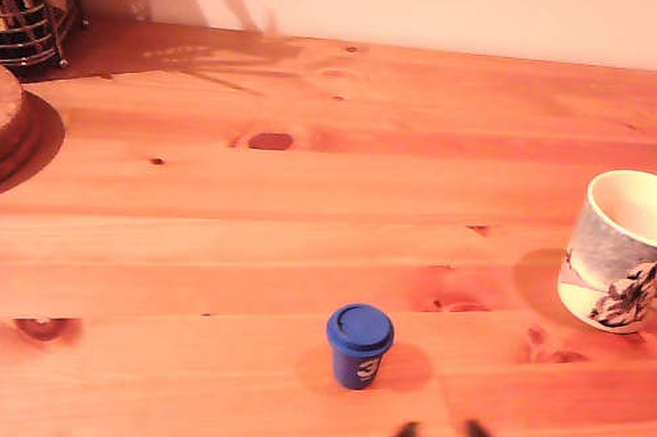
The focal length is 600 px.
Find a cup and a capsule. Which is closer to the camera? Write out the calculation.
Cup: pixel (637, 250), depth ≈ 35.8 cm
Capsule: pixel (361, 344), depth ≈ 31.1 cm
Depths: 31.1 < 35.8
Closer to the camera: capsule
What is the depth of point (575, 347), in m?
0.397
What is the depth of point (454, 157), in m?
0.540
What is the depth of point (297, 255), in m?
0.412
